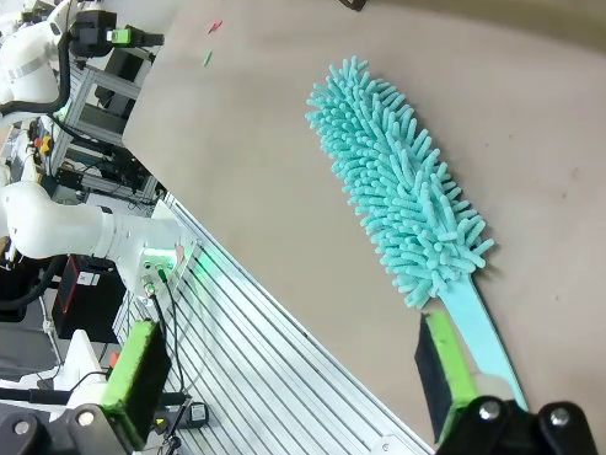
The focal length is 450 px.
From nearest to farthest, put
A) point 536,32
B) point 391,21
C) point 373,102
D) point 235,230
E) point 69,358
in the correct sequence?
point 536,32
point 373,102
point 391,21
point 235,230
point 69,358

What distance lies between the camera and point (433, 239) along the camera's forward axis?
1.326ft

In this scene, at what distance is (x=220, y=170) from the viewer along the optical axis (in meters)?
0.71

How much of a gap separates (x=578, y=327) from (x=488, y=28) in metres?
0.32

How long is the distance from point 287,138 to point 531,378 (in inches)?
17.18

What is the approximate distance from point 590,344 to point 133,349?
34.9cm

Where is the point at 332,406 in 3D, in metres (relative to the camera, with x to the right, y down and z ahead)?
(0.048, 0.272, 0.642)

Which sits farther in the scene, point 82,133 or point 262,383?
point 82,133

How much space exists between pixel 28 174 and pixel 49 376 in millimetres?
1506

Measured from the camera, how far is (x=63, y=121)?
1996 millimetres

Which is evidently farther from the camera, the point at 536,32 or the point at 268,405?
the point at 268,405

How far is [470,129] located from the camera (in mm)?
425

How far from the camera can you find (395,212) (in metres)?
0.43

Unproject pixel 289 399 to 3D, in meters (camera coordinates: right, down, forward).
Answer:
(-0.020, 0.284, 0.702)

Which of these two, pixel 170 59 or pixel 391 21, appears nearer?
pixel 391 21

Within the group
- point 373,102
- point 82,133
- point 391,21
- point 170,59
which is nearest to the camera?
point 373,102

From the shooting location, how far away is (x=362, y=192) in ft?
1.51

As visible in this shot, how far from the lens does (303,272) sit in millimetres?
545

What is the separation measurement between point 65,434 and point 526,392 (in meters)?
0.37

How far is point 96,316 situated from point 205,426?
1.72m

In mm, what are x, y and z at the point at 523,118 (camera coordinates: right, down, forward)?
(213, -103, 385)

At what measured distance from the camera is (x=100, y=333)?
7.622ft

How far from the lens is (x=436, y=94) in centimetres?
45.8
